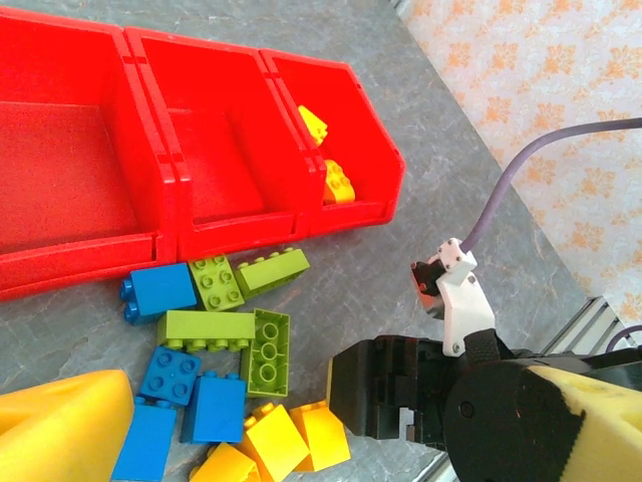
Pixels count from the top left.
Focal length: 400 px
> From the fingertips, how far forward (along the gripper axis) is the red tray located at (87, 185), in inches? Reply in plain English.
Looking down the gripper's axis, the fingertips are behind the red tray located at (87, 185) by 9 in.
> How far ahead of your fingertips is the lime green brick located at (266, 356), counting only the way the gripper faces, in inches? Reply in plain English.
Only counting the approach direction, the lime green brick located at (266, 356) is forward of the fingertip plane by 7 in.
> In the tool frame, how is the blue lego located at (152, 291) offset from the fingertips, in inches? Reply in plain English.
The TCP reaches the blue lego located at (152, 291) after a tool-frame translation of 4 in to the left, 3 in down and 6 in forward.
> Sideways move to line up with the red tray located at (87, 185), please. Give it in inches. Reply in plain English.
The horizontal offset in the image from the tool tip to the red tray located at (87, 185) is 7 in to the left.
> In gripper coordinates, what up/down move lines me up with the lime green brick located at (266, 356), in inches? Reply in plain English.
The up/down offset of the lime green brick located at (266, 356) from the tool axis, in the gripper's frame, is 6 in down.
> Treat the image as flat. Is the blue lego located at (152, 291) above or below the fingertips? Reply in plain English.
In the image, the blue lego located at (152, 291) is above the fingertips.
